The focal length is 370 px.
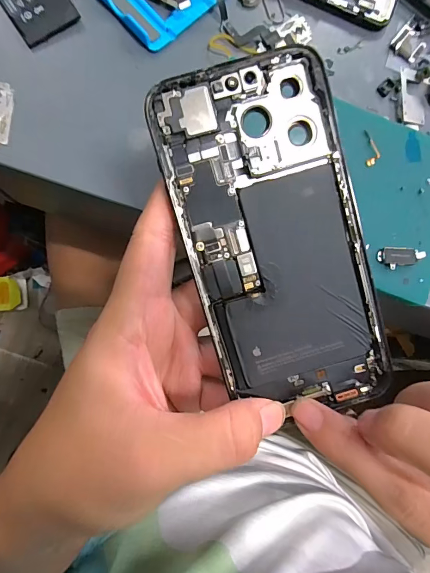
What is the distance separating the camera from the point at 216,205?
0.522 feet

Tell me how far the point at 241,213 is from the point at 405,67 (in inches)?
7.75

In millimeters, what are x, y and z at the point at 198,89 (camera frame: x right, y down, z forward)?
(-7, -81, 151)

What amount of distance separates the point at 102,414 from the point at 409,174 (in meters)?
0.225

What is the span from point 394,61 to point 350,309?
0.200 meters

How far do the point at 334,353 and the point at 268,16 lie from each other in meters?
0.232

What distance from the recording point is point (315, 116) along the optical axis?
0.528ft

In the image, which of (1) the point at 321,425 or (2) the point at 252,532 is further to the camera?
(2) the point at 252,532

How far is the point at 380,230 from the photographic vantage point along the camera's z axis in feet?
0.749

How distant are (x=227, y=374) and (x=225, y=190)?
0.271 ft

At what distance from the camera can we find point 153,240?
158mm

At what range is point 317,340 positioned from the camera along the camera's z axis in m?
0.170

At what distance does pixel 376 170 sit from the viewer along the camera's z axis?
231 millimetres

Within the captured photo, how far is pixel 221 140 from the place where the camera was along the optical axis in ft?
0.510

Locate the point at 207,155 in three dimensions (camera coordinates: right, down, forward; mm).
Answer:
(-3, -56, 156)

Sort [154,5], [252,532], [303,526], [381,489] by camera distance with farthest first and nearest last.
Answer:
1. [303,526]
2. [252,532]
3. [154,5]
4. [381,489]

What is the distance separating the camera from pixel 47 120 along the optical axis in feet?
0.754

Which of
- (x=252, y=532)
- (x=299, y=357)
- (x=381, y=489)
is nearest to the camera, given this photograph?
(x=381, y=489)

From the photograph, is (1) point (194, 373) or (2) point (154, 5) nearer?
(1) point (194, 373)

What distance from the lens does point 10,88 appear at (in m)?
0.231

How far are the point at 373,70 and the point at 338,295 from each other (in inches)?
7.31

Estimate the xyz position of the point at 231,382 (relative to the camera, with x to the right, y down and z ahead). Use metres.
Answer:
(0.008, 0.044, 0.170)
